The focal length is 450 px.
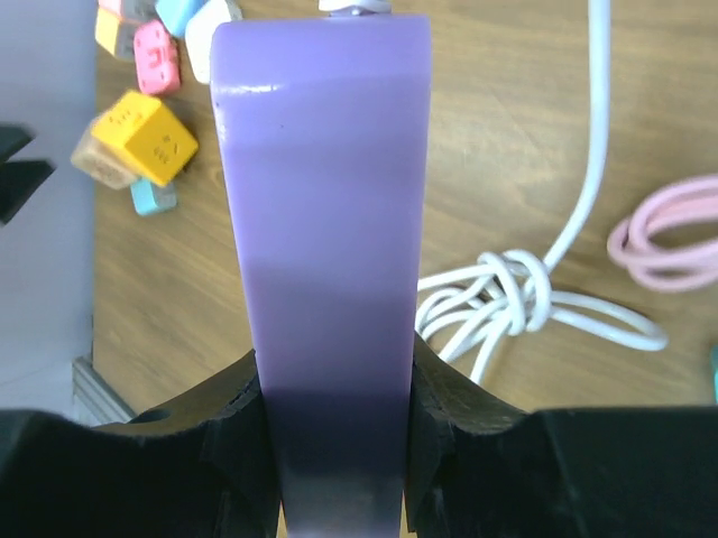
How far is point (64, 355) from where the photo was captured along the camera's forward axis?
73.0 cm

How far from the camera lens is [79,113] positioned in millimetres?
600

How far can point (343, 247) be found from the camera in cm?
7.3

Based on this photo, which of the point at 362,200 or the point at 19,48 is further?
the point at 19,48

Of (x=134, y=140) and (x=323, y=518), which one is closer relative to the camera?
(x=323, y=518)

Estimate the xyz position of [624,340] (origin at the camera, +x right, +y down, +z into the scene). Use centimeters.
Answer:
(15.2, 3.9, 25.3)

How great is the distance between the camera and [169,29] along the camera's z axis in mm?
409

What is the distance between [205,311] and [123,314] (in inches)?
7.84

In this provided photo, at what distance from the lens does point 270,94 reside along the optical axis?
0.193ft

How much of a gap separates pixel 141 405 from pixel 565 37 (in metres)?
0.66

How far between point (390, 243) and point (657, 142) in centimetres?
22.8

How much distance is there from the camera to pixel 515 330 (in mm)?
292

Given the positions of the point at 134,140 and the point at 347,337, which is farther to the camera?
the point at 134,140

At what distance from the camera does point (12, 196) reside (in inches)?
17.46

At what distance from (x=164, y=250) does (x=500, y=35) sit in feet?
1.40

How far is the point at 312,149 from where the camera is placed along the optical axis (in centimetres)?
6.4

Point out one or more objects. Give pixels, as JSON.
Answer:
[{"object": "white plug", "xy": [357, 6]}]

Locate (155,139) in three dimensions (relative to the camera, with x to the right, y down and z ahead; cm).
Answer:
(-19.3, -12.5, 41.3)
